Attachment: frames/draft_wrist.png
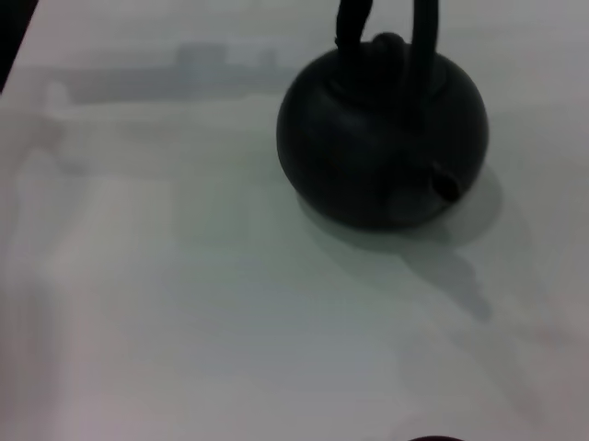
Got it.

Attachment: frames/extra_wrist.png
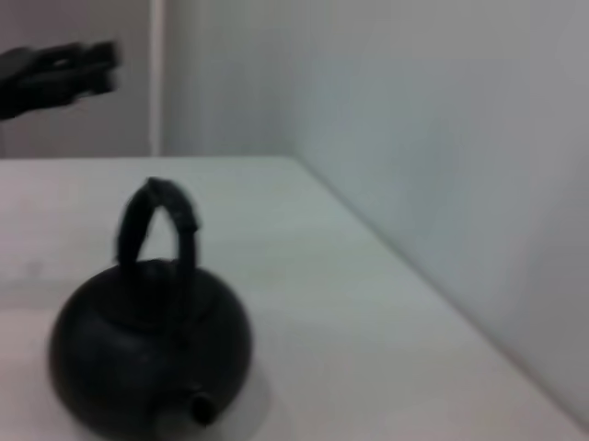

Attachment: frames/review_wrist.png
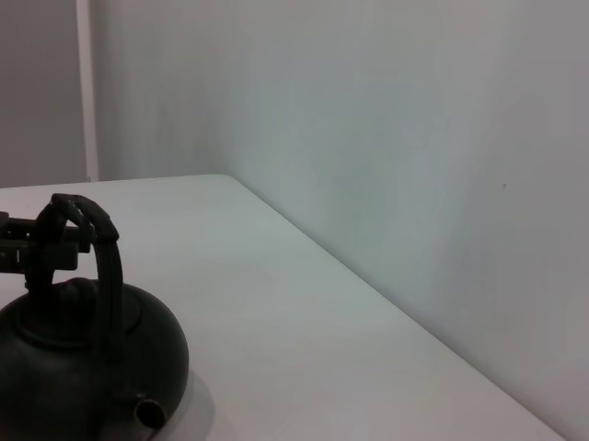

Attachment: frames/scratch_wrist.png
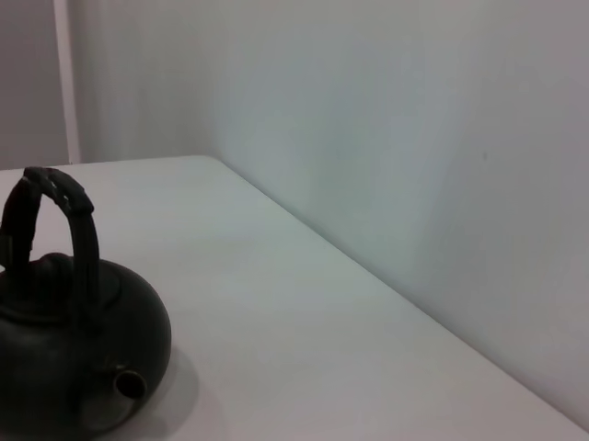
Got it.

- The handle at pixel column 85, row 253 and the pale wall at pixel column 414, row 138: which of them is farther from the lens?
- the pale wall
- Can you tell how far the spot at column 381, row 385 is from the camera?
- 40.4cm
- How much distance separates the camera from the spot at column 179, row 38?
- 83.5cm
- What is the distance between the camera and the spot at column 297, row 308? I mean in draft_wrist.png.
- 31.3cm
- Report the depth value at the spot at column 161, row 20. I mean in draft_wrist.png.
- 55.4cm
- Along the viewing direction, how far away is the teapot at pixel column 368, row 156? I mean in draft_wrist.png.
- 29.4cm
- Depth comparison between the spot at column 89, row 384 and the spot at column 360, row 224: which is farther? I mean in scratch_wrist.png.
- the spot at column 360, row 224
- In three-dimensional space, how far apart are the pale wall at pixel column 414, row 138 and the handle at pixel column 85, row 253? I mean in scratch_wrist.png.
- 28.2cm
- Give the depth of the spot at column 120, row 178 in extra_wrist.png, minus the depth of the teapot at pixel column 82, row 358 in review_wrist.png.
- 34.4cm
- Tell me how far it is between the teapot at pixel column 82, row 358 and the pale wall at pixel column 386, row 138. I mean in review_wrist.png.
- 32.4cm
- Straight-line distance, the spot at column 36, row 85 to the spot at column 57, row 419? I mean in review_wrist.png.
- 124.3cm
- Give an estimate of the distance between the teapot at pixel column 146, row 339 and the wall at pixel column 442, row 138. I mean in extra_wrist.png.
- 34.7cm
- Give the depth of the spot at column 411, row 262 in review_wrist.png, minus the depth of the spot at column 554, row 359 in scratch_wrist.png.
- 11.7cm
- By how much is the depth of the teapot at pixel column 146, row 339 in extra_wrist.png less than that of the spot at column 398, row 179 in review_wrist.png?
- 20.1cm
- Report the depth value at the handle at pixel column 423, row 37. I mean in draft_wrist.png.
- 27.1cm
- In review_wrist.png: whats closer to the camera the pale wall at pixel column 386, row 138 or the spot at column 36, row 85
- the pale wall at pixel column 386, row 138
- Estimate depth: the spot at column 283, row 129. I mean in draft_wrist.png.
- 33.3cm
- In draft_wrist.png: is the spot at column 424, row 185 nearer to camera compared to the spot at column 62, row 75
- yes
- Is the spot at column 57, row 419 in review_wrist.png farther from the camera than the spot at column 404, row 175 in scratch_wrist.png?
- no
